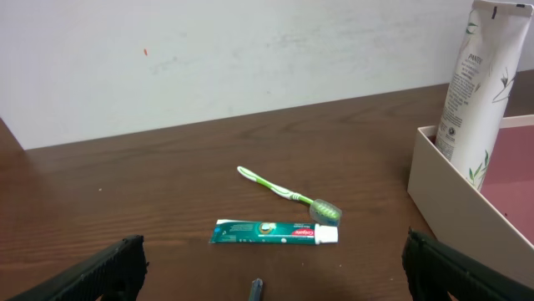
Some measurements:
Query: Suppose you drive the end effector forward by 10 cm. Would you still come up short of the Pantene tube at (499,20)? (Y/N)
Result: Y
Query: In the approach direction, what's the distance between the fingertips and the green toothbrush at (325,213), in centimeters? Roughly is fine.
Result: 17
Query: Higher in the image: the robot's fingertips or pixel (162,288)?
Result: the robot's fingertips
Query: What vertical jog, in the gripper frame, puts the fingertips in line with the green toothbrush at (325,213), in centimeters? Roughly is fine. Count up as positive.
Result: -13
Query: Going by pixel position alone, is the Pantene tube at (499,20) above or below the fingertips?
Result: above
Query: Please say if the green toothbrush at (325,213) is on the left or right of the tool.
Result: right
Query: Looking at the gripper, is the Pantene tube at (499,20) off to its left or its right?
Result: right
